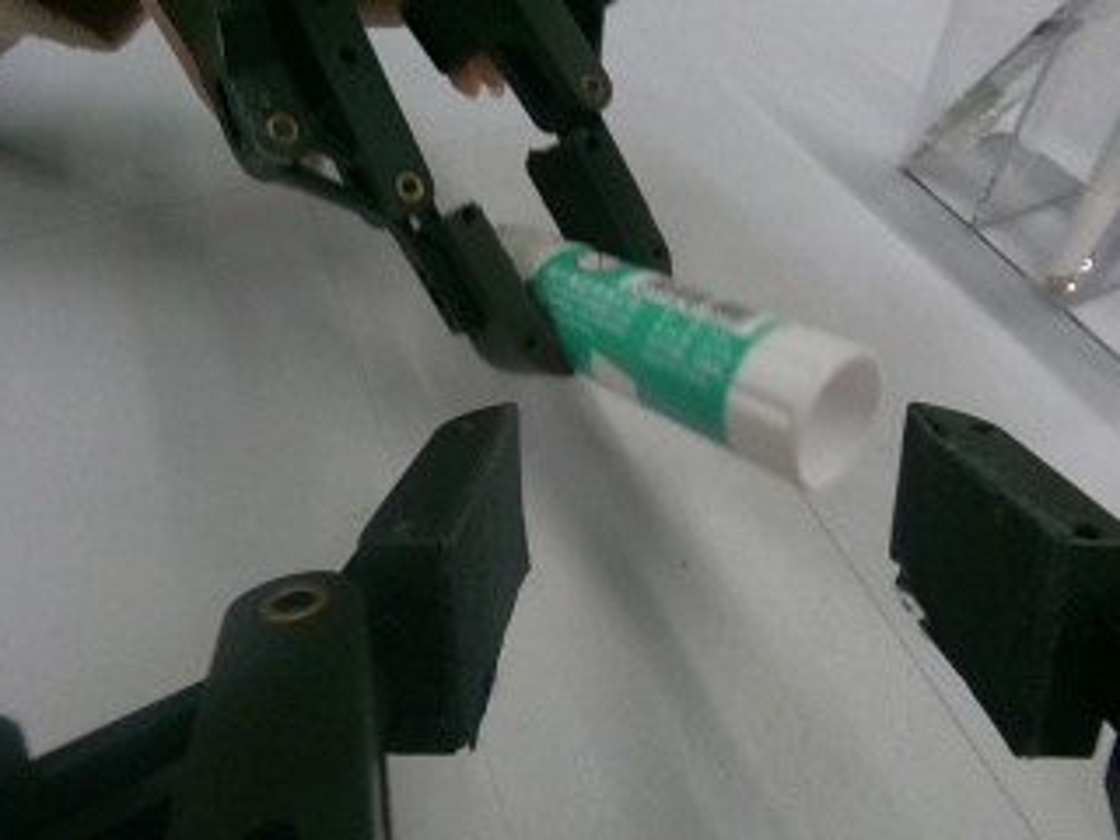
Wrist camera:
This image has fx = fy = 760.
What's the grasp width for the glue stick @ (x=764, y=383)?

Around 22 mm.

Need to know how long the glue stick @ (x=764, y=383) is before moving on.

Around 64 mm.

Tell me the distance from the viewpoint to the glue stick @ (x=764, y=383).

Around 122 mm.

